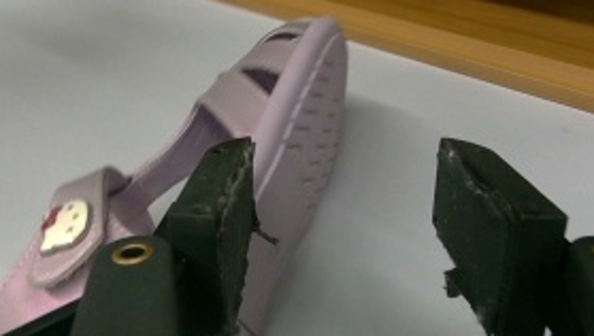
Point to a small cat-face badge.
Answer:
(60,222)

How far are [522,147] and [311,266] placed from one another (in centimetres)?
10.9

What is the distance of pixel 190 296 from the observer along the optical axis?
0.075 m

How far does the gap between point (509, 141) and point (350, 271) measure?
97mm

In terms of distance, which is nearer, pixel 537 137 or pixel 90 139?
pixel 537 137

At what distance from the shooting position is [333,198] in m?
0.201

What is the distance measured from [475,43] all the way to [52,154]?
230 mm

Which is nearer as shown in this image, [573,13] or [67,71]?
[573,13]

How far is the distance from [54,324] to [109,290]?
0.039ft

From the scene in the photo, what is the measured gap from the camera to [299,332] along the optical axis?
0.545ft

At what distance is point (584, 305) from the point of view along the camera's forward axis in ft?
0.201

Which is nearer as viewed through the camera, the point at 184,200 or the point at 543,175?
the point at 184,200

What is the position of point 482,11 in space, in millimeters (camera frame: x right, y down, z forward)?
(110, -93, 268)

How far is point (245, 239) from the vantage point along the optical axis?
0.090 m

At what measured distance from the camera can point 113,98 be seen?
265mm

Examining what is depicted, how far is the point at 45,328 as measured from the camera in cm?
6.6

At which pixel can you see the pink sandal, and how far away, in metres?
[282,132], 0.141 metres

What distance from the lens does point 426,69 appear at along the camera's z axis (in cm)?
24.8

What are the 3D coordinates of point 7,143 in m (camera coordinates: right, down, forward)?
(-0.156, -0.013, 0.251)
